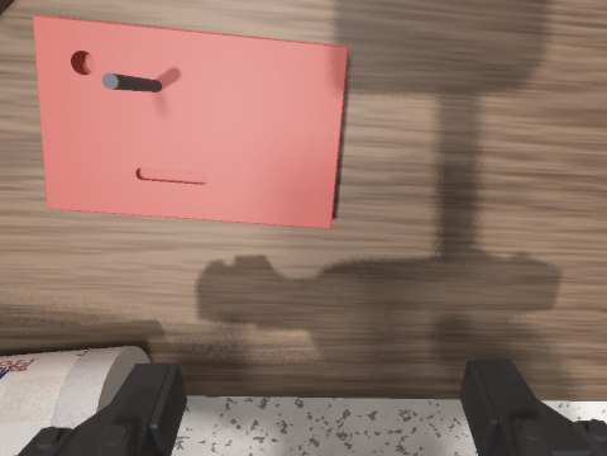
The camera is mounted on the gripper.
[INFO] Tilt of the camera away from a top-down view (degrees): 16
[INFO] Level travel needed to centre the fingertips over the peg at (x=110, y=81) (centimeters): 10
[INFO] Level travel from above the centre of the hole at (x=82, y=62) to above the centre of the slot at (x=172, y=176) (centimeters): 5
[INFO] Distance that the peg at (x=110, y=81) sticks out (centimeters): 4
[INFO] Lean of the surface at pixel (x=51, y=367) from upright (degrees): 5
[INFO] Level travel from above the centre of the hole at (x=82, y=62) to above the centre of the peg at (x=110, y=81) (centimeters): 3
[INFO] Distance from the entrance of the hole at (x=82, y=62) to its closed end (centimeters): 1
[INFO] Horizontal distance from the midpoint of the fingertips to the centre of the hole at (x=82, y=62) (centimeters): 12
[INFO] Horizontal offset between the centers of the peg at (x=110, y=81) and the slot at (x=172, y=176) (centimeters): 3
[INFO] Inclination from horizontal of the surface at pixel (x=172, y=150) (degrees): 0
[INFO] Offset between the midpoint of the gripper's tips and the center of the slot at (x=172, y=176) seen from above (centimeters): 7
